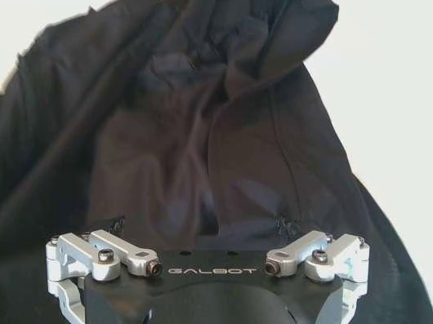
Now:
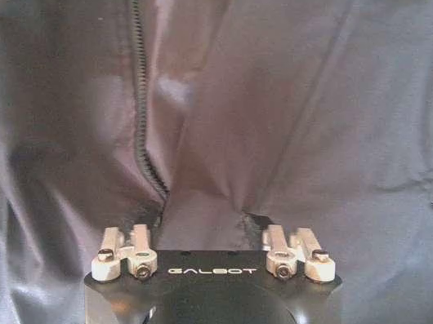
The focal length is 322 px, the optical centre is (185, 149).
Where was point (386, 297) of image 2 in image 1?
out of view
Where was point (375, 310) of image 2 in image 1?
out of view
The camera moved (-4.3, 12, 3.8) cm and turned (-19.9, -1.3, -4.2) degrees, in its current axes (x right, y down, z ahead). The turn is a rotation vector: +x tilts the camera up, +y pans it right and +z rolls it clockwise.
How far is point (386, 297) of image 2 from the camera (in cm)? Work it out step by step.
In image 1: out of view, so can't triangulate
Depth: about 22.1 cm
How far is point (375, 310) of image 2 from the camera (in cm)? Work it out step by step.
In image 1: out of view, so can't triangulate
Depth: about 22.2 cm
